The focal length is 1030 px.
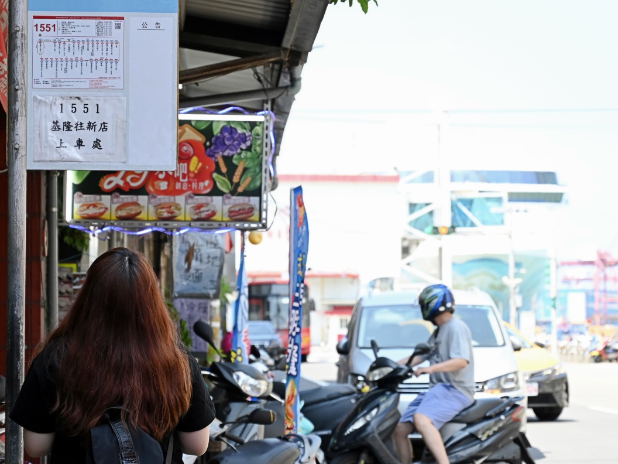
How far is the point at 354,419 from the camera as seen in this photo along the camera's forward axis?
343 inches

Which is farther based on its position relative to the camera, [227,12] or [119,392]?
[227,12]

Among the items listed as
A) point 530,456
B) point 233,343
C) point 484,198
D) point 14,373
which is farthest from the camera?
point 484,198

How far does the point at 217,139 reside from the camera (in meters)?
8.36

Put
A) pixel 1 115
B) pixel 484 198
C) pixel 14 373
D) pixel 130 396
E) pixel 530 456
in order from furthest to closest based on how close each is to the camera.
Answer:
pixel 484 198 → pixel 530 456 → pixel 1 115 → pixel 14 373 → pixel 130 396

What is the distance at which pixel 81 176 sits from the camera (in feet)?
26.0

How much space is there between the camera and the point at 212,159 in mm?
8397

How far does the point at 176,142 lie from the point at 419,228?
243ft

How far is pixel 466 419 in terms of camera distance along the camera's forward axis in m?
8.87

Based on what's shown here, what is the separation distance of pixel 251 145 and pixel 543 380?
8908mm

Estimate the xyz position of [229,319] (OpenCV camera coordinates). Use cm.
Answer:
(-224, 248, 2923)

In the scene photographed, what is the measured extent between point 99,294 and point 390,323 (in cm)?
959

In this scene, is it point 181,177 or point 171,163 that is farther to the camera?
point 181,177

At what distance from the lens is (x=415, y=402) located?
29.7 ft

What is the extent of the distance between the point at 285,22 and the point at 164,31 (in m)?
4.31

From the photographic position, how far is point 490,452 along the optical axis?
885 centimetres

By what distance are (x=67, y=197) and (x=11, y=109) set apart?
171 inches

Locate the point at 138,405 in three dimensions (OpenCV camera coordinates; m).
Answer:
(-0.50, 0.51, 3.04)

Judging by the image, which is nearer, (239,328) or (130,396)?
(130,396)

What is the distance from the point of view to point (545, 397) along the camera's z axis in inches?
622

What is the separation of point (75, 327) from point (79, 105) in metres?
1.02

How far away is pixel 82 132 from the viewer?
3.83 m

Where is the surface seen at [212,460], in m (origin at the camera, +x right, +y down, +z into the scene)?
(-0.54, 1.28, 5.80)
